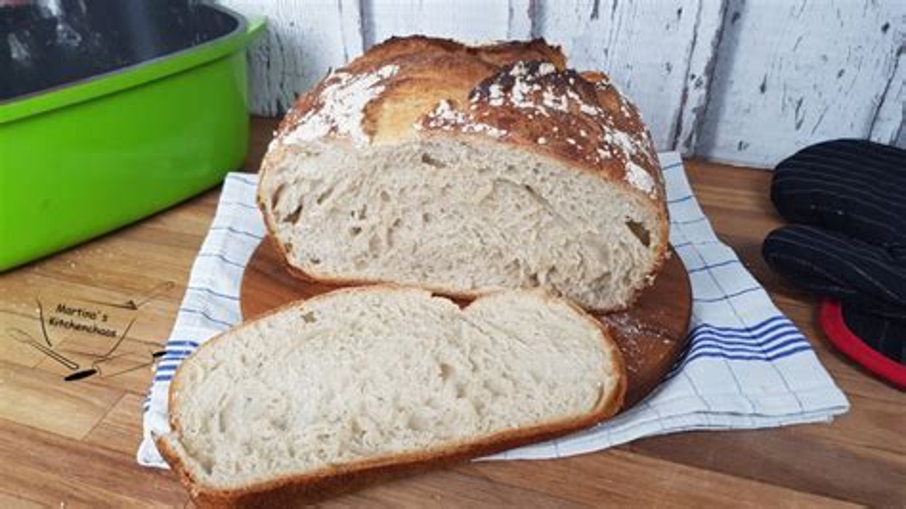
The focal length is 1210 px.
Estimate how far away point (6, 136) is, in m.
0.750
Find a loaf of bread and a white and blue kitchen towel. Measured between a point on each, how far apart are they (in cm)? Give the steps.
Loaf of bread: pixel (469, 175), depth ~ 73.3 cm
White and blue kitchen towel: pixel (694, 395), depth ~ 68.5 cm
Difference across the image ~ 18.1 cm
Depth difference = 73.3 - 68.5 = 4.8 cm
Straight-line distance = sqrt(difference across the image**2 + depth difference**2) = sqrt(18.1**2 + 4.8**2) = 18.7 cm
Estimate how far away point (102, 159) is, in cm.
80.5
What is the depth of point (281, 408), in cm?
65.9
